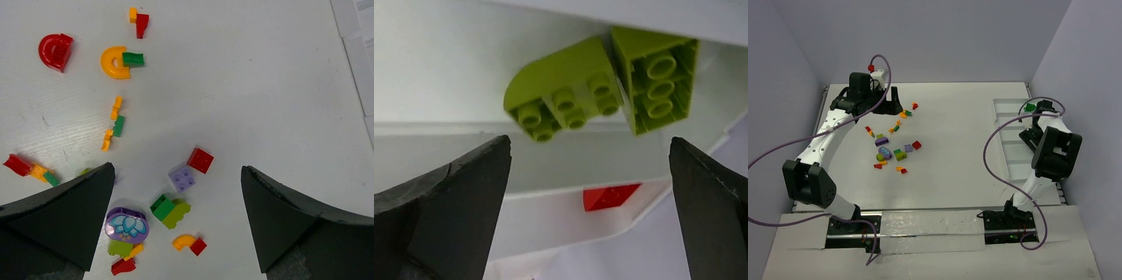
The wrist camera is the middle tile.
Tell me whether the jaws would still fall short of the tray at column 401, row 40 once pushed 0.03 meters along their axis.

no

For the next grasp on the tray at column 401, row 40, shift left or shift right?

left

